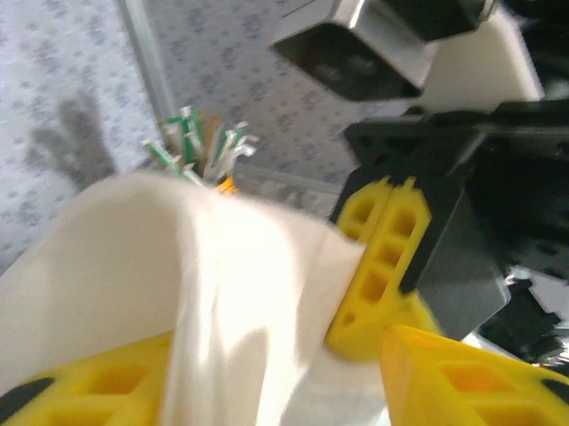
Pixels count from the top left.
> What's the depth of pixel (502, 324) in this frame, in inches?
17.8 inches
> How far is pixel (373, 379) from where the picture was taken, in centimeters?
12.8 centimeters
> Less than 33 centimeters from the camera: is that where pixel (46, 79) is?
no
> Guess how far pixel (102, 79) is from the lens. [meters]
0.683 meters
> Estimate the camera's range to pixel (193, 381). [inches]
2.6 inches
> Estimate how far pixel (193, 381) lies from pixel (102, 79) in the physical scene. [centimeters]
76.0 centimeters
